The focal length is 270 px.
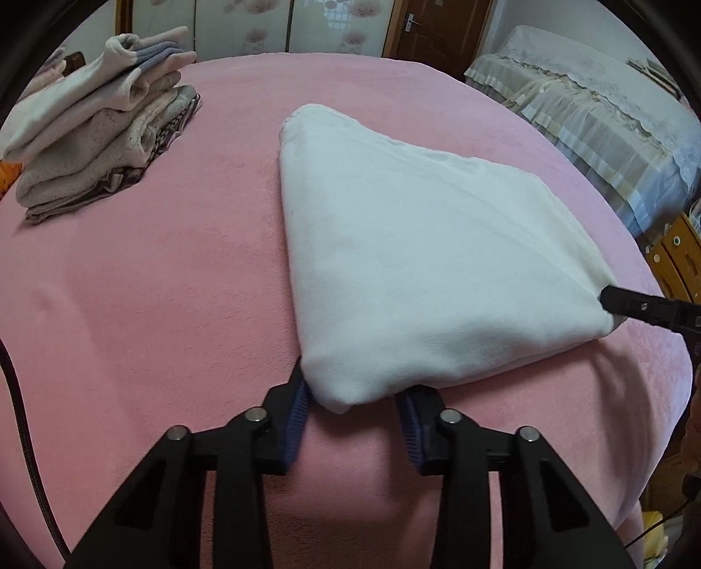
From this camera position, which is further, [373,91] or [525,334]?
[373,91]

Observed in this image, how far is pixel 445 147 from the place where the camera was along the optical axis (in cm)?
28.0

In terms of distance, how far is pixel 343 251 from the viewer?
0.369ft

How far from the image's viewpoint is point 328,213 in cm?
12.5

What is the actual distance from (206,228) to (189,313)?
67 mm

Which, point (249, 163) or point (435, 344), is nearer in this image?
point (435, 344)

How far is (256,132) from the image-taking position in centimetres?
25.3

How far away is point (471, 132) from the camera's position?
13.55 inches

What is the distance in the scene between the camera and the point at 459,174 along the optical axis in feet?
0.672

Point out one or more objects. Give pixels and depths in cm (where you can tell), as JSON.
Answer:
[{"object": "folded white garment", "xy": [421, 272], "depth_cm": 10.8}, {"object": "pink blanket", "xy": [145, 307], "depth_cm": 12.4}, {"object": "lace cover", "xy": [591, 114]}]

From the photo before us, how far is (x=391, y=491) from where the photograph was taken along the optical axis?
91 mm

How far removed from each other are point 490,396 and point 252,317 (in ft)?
0.428

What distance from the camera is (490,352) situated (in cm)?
10.2

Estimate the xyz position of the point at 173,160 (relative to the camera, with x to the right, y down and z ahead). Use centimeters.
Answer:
(-18.8, -14.7, 21.6)

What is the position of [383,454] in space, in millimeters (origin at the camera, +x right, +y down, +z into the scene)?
(15, 67, 101)

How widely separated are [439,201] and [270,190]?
124 mm

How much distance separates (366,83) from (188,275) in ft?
1.893

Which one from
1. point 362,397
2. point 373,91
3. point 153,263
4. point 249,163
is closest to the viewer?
point 362,397
